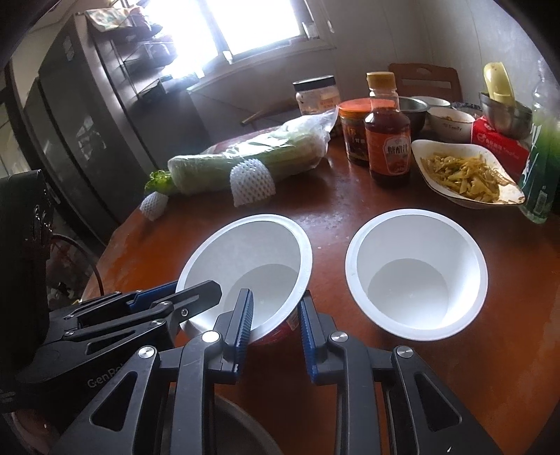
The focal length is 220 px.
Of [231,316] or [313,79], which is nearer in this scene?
[231,316]

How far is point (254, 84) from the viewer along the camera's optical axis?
1027 mm

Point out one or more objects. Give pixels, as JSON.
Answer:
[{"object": "metal bowl", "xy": [228, 427]}]

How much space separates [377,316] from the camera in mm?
109

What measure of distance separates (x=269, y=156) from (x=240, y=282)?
0.189m

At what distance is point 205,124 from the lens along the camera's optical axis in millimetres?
1223

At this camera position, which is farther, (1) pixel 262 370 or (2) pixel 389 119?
(2) pixel 389 119

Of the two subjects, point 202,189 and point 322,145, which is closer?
point 322,145

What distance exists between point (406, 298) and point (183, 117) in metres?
1.313

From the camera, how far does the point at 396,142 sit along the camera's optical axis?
211mm

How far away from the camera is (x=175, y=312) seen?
0.108 meters

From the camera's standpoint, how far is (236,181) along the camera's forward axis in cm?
28.1

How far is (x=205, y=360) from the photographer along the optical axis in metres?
0.067

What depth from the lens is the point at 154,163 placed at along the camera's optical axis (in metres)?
0.831

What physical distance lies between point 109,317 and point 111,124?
2.951 feet

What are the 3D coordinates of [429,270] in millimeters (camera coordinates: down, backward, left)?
(27, -153, -134)

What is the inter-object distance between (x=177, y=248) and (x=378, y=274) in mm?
278

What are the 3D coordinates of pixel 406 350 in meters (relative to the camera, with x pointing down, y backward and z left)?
(0.044, -0.065, -0.051)
